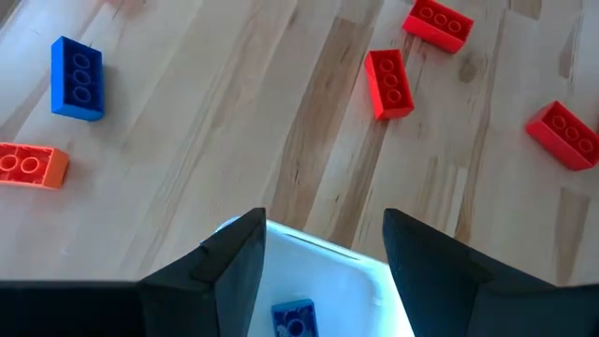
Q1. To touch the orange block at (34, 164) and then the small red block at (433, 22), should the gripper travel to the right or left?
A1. Right

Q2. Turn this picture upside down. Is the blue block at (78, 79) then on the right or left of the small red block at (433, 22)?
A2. Right

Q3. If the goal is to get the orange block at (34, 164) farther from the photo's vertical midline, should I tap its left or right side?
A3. Right

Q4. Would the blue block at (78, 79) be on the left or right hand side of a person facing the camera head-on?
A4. Right

